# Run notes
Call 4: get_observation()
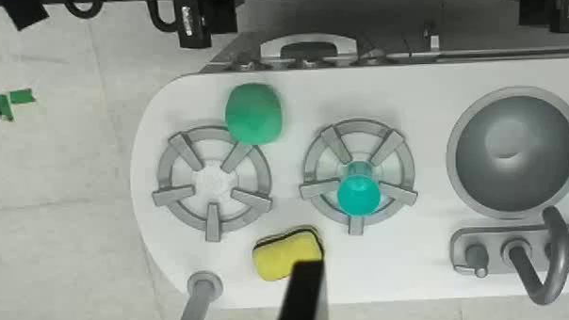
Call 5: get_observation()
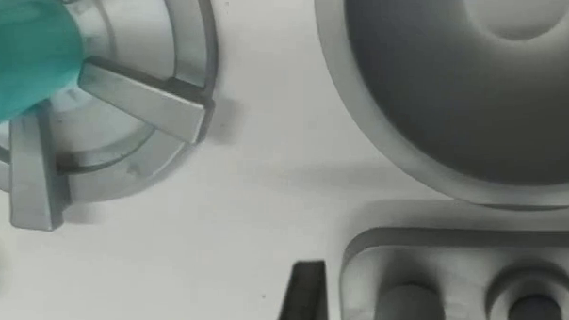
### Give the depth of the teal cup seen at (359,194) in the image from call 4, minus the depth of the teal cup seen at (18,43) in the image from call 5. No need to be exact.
0.53m

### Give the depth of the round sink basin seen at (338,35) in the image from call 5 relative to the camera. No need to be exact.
0.26m

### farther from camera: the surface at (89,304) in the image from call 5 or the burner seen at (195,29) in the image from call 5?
the surface at (89,304) in the image from call 5

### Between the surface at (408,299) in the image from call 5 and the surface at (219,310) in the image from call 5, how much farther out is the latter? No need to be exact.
0.05m

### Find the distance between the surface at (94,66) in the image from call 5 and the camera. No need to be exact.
0.28m

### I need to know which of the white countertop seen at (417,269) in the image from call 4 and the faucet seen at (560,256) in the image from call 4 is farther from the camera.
the white countertop

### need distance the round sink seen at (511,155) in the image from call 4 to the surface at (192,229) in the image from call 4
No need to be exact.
0.39m

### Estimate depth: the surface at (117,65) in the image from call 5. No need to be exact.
0.28m

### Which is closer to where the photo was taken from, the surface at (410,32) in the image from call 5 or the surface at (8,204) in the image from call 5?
the surface at (410,32) in the image from call 5

